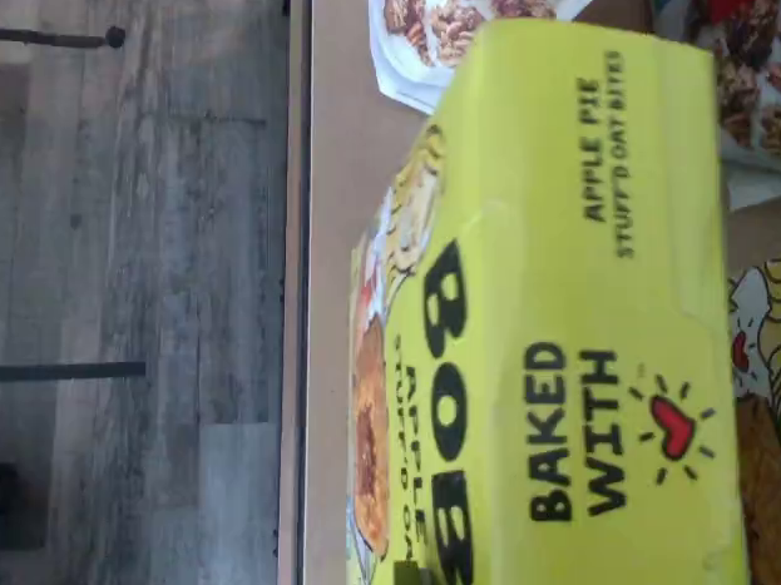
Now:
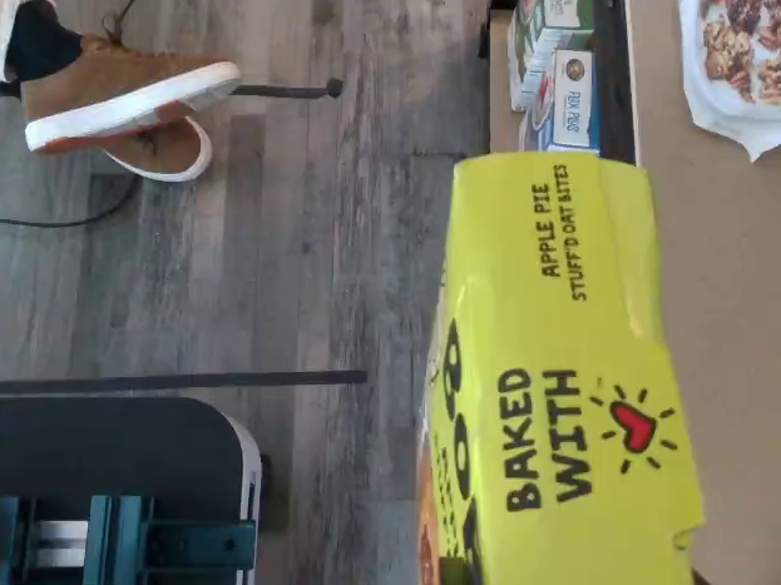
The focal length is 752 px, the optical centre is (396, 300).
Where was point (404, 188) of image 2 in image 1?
[194, 156]
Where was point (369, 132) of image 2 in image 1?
[155, 90]
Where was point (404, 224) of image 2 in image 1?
[193, 197]
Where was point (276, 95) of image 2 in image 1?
[45, 43]
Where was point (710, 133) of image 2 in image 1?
[398, 103]
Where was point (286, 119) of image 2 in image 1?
[55, 71]
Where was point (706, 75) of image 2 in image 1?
[385, 29]
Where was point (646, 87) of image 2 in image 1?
[327, 40]
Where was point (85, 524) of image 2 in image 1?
out of view
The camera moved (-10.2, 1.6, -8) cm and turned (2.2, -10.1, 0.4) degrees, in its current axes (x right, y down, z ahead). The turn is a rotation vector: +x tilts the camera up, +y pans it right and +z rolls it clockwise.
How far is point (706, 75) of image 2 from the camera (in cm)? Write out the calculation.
Same point in image 1: (385, 29)
Lens distortion: small
With the camera's turn undone = (385, 29) rotated by (-2.2, 10.1, -0.4) degrees = (516, 58)
Disparity in x = 516 - 706 = -190 px
Pixels from centre = 516 - 396 = 120 px
Depth = (focal length * move right - pixels from centre * move ahead) / disparity = (752 * (-10.2) - 120 * (-8)) / (-190) = (-7670.4 - (-960)) / (-190) = -6710.4 / (-190) = 35.3 cm
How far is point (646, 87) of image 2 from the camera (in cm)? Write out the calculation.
Same point in image 1: (327, 40)
Lens distortion: small
With the camera's turn undone = (327, 40) rotated by (-2.2, 10.1, -0.4) degrees = (458, 72)
Disparity in x = 458 - 646 = -188 px
Pixels from centre = 458 - 396 = 62 px
Depth = (focal length * move right - pixels from centre * move ahead) / disparity = (752 * (-10.2) - 62 * (-8)) / (-188) = (-7670.4 - (-496)) / (-188) = -7174.4 / (-188) = 38.2 cm
